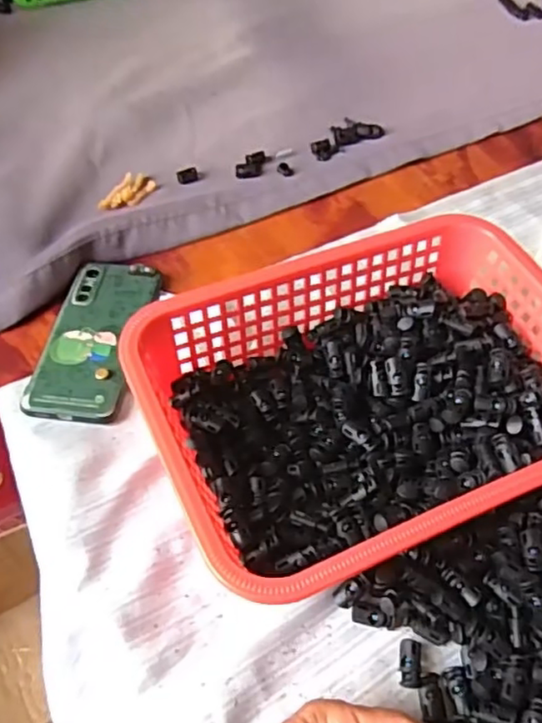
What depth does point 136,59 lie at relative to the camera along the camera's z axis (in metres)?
0.797

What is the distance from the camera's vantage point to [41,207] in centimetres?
60.0

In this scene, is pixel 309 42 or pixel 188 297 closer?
pixel 188 297

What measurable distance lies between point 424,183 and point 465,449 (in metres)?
0.325

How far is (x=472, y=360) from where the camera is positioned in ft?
1.489

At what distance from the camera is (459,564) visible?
389 millimetres

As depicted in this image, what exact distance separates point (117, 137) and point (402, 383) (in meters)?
0.412

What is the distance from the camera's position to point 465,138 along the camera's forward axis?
0.684m

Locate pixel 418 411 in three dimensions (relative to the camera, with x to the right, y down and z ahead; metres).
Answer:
(0.102, 0.036, 0.438)

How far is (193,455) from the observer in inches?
15.87

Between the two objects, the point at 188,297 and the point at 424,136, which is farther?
the point at 424,136

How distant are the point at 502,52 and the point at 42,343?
0.650 meters

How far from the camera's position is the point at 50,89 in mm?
751

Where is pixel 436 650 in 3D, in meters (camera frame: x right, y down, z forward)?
(0.102, 0.178, 0.370)

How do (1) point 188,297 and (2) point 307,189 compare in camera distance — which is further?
(2) point 307,189

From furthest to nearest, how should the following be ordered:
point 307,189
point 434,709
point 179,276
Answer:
point 307,189 → point 179,276 → point 434,709

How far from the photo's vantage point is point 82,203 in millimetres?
612

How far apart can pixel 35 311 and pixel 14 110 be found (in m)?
0.308

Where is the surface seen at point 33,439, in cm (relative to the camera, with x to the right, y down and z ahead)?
(-17.3, 5.8, 45.6)

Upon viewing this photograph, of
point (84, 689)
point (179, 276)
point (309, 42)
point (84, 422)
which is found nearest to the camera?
point (84, 689)

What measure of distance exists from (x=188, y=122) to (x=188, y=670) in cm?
55.5

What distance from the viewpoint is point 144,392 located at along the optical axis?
1.271 feet

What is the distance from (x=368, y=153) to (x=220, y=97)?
0.602 feet
